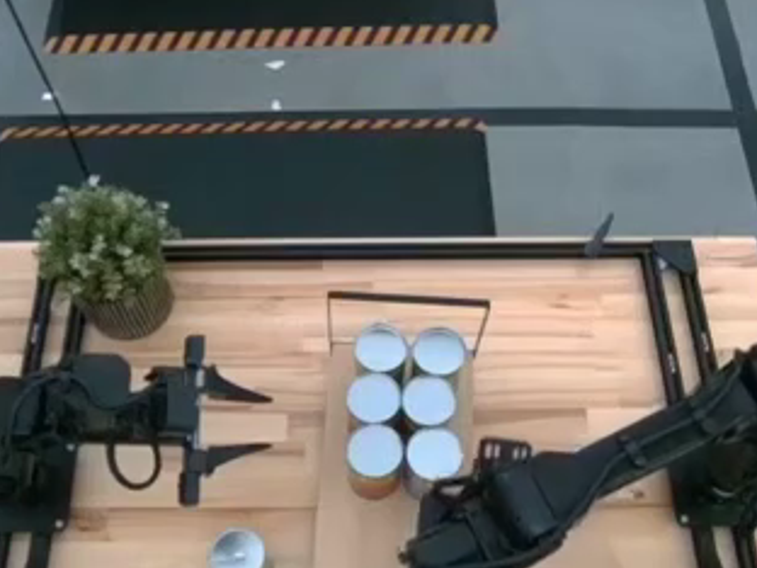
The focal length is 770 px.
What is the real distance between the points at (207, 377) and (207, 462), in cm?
9.3
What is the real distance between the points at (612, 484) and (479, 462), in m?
0.206
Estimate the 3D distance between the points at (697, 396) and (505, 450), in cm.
22.7
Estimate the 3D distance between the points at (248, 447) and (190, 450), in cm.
6.3
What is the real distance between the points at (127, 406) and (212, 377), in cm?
9.2
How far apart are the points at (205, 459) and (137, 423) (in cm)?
7.9
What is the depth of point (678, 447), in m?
0.624
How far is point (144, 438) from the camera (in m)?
0.811
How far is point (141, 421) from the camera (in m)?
0.802
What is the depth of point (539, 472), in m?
0.635
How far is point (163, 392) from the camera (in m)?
0.774
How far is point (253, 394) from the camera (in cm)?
85.5
